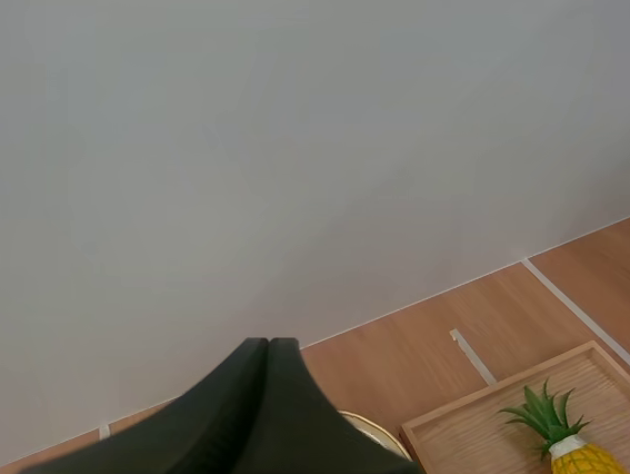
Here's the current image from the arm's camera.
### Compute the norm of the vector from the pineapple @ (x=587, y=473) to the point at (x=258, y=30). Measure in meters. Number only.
0.454

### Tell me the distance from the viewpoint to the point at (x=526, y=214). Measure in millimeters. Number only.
556

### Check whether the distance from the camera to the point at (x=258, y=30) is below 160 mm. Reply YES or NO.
NO

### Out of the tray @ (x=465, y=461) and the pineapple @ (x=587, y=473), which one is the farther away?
tray

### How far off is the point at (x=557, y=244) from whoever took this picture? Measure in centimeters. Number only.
65.0

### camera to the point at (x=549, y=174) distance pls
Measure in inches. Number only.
20.2

